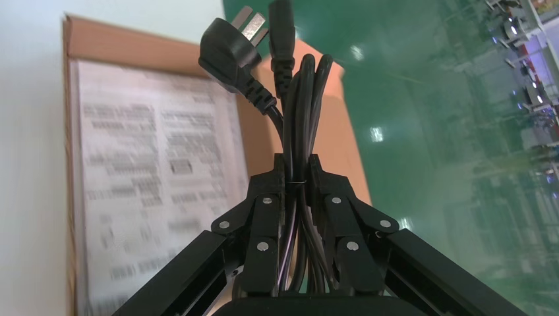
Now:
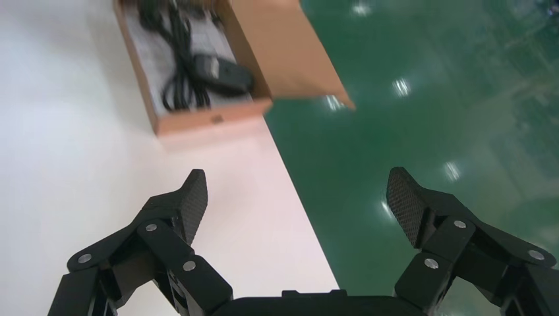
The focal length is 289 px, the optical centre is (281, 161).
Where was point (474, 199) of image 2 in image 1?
hidden
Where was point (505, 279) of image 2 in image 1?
on the gripper
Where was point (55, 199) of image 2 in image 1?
out of view
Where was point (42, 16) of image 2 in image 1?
out of view
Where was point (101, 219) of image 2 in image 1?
out of view
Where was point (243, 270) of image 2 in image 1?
out of view
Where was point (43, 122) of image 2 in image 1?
out of view
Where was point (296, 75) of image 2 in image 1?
hidden
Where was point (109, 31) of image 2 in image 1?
[33, 72]
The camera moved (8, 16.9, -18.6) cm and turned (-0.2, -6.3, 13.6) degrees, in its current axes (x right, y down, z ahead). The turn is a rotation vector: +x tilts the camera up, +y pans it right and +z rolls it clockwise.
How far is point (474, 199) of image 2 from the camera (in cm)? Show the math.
Same point in image 1: hidden, so can't triangulate
Estimated depth ≈ 139.2 cm
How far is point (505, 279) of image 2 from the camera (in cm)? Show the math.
Same point in image 1: it moves with the camera, so can't triangulate
Estimated depth ≈ 9.3 cm
